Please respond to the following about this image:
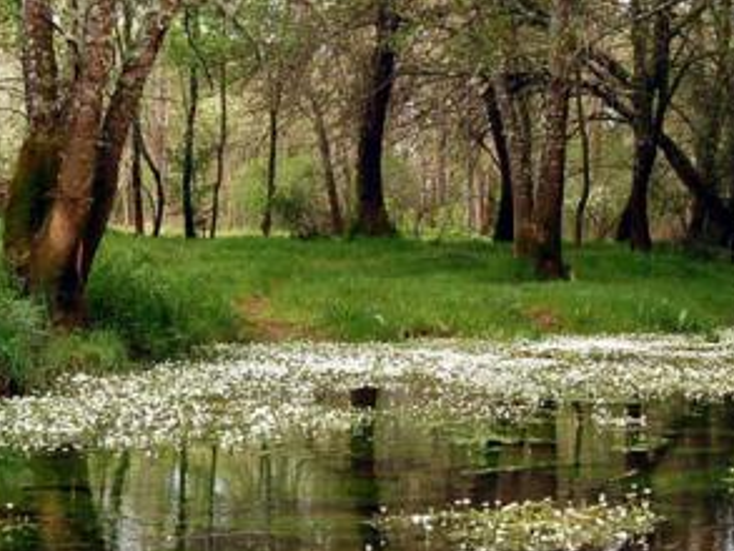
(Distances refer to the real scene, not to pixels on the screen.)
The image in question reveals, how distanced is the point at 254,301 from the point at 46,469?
562 inches

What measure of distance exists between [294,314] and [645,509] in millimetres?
15457

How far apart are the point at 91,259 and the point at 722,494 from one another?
382 inches

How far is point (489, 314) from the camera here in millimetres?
25117

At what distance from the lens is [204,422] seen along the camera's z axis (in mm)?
13310

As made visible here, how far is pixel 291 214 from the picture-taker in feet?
172

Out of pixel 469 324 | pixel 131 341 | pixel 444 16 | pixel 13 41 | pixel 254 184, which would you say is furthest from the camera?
pixel 254 184

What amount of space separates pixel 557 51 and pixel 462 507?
58.7 feet

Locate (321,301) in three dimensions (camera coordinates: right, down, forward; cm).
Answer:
(-76, 44, 2483)

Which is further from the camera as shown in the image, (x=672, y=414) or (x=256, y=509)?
(x=672, y=414)

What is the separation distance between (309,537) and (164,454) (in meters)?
3.37

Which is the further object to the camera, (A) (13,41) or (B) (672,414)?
(A) (13,41)

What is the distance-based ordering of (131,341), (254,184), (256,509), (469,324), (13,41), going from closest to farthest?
(256,509), (131,341), (469,324), (13,41), (254,184)

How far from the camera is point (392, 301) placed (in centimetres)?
2528

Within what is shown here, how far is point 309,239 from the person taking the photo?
118 feet

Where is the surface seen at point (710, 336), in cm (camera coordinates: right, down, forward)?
(572, 102, 2467)

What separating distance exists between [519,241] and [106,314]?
541 inches

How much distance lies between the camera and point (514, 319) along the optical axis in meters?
25.2

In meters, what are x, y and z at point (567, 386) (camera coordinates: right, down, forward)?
(2.24, 1.24, 16.51)

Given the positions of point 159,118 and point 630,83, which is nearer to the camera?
point 630,83

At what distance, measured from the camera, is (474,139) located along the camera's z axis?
37.6 m

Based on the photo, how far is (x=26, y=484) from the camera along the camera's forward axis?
10.2 m

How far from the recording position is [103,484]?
10230 millimetres
